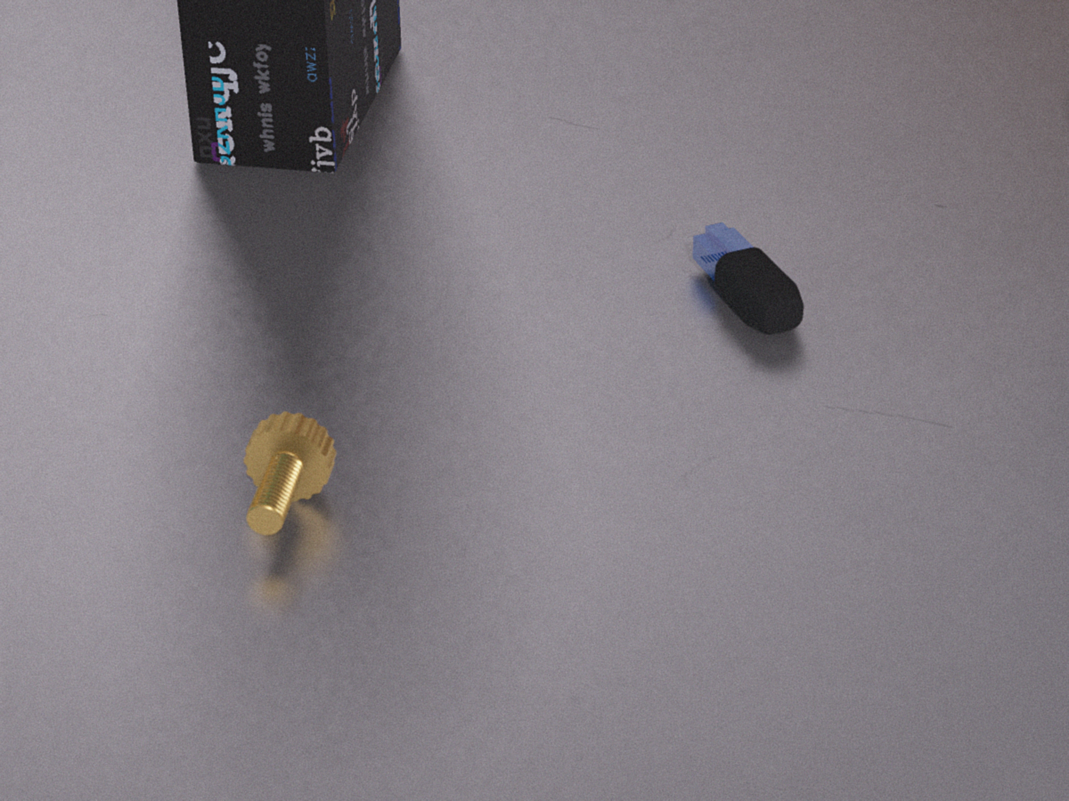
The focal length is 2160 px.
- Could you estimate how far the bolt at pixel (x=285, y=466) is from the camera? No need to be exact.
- approx. 47 centimetres
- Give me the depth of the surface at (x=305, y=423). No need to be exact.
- approx. 47 centimetres
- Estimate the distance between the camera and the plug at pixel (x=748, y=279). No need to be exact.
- approx. 53 centimetres
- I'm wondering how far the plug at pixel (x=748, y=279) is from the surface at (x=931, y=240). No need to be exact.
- approx. 7 centimetres
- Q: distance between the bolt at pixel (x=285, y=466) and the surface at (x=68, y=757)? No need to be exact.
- approx. 9 centimetres
